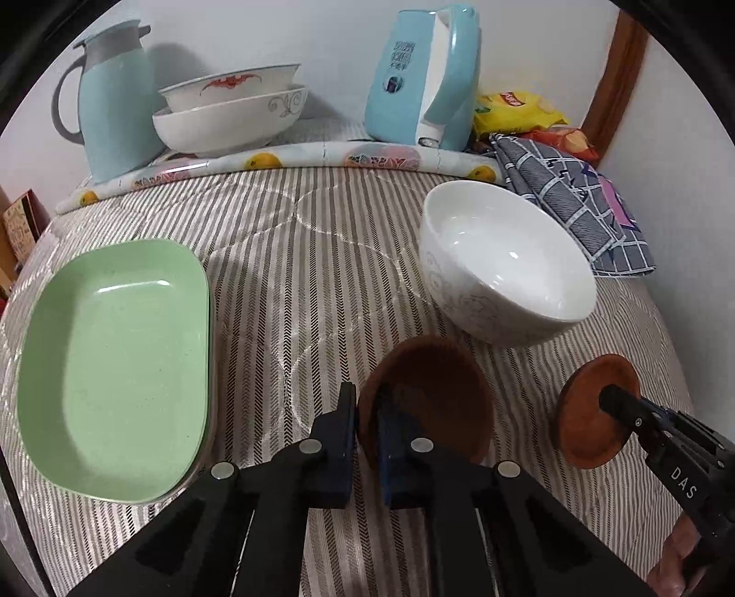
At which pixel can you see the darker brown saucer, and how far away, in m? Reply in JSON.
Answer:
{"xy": [427, 395], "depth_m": 0.134}

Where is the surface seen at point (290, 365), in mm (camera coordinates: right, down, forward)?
(-39, 25, 149)

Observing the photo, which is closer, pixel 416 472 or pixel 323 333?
pixel 416 472

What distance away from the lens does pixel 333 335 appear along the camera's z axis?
0.535ft

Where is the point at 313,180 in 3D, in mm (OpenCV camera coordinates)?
(-48, -136, 248)

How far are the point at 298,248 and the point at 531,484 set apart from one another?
0.635 ft

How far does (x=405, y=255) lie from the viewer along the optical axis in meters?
0.206

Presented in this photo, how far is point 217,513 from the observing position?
0.048 metres

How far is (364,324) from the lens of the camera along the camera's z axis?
0.170 meters

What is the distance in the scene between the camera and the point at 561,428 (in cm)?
12.0

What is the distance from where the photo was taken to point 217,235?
7.72 inches

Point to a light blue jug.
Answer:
(115, 101)

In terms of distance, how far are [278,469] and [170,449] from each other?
89mm

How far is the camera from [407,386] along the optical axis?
0.447 feet

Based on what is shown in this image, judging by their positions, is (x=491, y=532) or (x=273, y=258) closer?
(x=491, y=532)

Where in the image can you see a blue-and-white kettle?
(427, 78)

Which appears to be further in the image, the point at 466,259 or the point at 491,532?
the point at 466,259

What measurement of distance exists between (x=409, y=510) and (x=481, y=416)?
0.058 meters

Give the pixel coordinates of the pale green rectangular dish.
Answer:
(115, 368)

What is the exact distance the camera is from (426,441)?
0.079 metres

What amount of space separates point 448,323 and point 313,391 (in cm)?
9.5

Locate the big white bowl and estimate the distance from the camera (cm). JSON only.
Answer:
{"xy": [506, 261], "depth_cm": 19.1}
